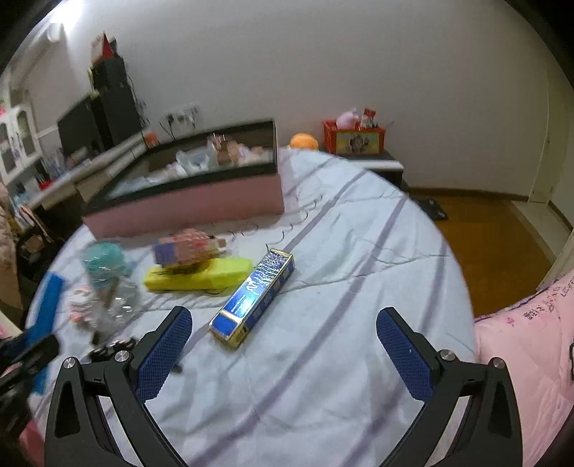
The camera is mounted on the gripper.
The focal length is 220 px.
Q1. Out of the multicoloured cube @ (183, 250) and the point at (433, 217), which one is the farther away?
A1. The point at (433, 217)

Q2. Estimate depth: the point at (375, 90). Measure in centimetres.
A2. 101.0 centimetres

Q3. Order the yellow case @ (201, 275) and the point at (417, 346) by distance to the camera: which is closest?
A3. The point at (417, 346)

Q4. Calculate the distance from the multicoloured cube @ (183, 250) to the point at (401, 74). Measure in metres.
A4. 1.534 metres

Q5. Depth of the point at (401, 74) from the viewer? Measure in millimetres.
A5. 905 millimetres

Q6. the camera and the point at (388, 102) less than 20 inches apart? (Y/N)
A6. N

